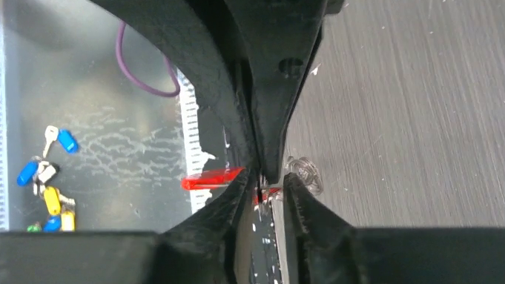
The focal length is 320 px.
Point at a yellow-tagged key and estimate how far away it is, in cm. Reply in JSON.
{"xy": [52, 198], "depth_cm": 54.0}
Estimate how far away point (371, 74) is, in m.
0.501
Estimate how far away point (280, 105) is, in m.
0.114
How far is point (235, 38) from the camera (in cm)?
9.6
